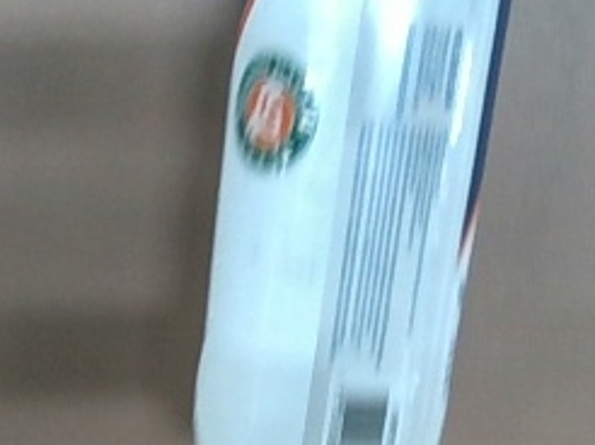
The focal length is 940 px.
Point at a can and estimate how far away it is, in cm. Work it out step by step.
Position in the image: (371, 119)
Edge pixels: (227, 99), (487, 141)
Size in pixels = √((487 − 227)² + (141 − 99)²) = 263 px
Actual size ≈ 6.8 cm
Depth = focal length × actual size / size in pixels = 940 × 6.8 / 263 = 24.3 cm
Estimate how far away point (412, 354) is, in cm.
24.7
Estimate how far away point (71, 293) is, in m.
0.32
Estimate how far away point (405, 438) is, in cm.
25.4
